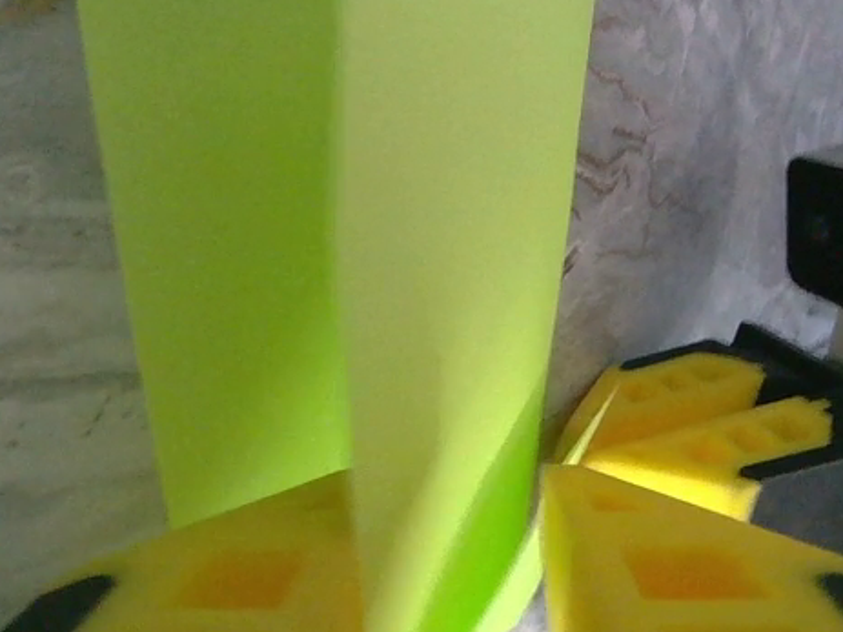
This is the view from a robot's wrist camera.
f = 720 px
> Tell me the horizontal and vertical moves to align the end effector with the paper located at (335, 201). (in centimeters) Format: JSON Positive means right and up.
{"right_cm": -1.6, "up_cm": 3.8}
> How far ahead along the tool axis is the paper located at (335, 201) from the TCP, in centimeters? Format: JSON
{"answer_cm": 1.2}
